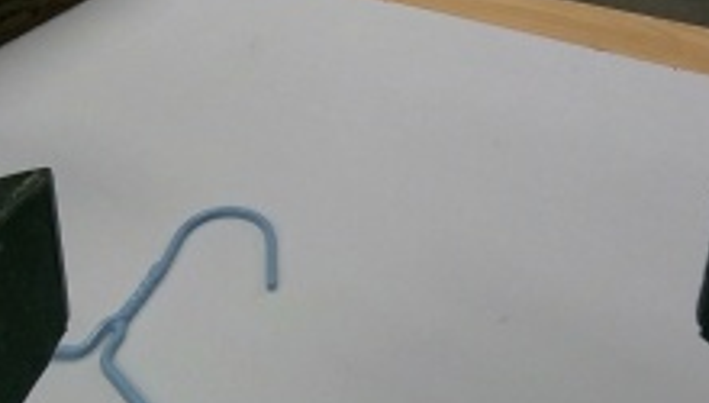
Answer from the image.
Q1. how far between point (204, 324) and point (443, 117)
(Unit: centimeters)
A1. 17.8

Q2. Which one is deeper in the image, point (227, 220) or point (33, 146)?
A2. point (33, 146)

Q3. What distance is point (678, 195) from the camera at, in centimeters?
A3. 33.5

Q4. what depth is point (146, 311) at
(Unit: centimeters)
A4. 30.1

